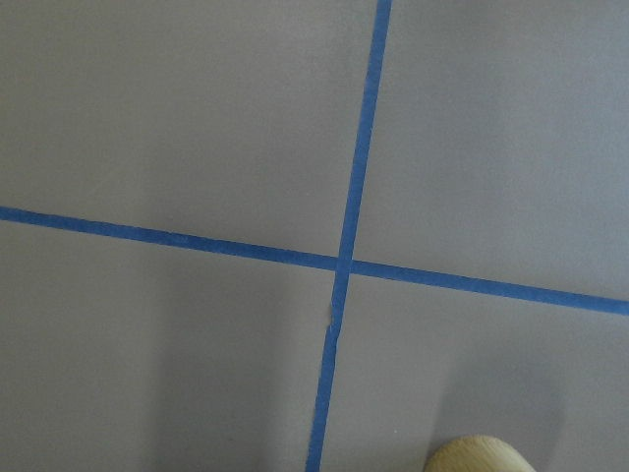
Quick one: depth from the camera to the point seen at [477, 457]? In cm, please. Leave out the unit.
30.5
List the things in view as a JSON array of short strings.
["grey surface", "blue tape lines", "rounded tan object"]
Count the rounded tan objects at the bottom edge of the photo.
There is one rounded tan object at the bottom edge.
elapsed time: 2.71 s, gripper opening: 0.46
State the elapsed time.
The elapsed time is 2.71 s.
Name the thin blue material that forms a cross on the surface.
It looks like blue tape.
